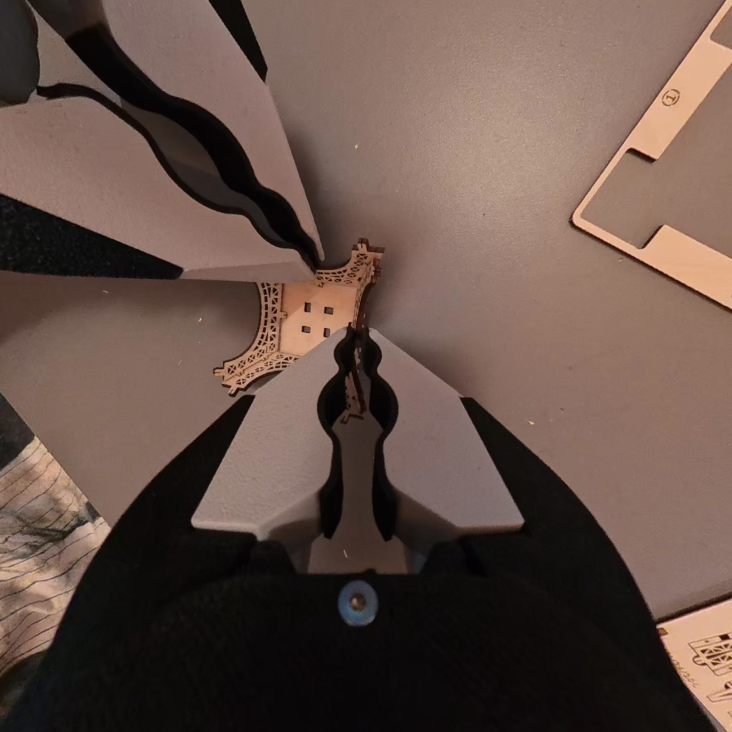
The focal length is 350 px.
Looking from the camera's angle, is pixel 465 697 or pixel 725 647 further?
pixel 725 647

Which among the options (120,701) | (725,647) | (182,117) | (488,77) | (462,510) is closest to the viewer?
(120,701)

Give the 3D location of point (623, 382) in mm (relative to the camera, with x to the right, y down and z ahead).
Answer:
(105, 7, 144)

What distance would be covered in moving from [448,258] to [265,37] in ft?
0.398

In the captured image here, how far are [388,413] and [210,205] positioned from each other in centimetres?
7.6

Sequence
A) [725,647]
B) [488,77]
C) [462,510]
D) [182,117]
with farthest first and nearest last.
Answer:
[725,647]
[488,77]
[182,117]
[462,510]

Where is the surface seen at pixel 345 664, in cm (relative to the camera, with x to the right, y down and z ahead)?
(-0.3, 3.8, 4.4)

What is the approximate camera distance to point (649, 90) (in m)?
0.120

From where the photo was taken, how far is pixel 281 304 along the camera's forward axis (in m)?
0.168

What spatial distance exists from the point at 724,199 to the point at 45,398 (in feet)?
1.202

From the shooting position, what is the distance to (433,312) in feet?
0.511

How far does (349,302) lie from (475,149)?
0.260 ft

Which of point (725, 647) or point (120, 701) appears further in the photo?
point (725, 647)

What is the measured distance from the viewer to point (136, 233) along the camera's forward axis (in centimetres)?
8.1

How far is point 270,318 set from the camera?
16.9 centimetres

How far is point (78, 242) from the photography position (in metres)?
0.073

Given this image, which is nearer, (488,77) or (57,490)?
(488,77)

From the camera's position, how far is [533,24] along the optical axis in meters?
0.123

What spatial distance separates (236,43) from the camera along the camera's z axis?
0.085m

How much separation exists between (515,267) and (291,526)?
129 millimetres

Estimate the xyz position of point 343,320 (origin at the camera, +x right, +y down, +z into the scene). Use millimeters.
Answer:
(-11, -22, 165)

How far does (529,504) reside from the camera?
0.069m
